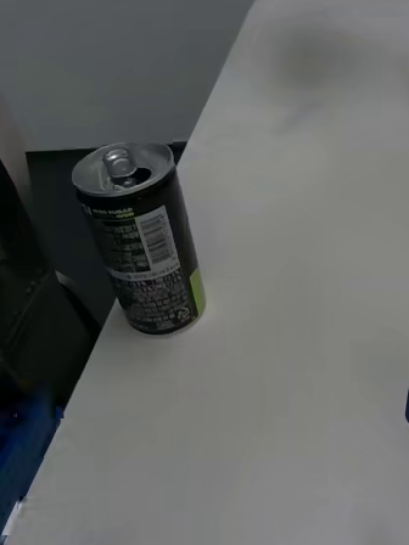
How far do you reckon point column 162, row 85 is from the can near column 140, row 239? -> Estimated: 60.0 in.
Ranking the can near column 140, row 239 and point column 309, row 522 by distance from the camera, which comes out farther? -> The can near column 140, row 239 lies farther out.
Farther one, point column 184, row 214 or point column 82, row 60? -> Farther: point column 82, row 60
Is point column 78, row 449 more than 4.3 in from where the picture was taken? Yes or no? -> Yes.
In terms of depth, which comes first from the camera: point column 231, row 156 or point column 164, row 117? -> Point column 231, row 156, I think.
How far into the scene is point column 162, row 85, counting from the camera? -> 64.0 in.
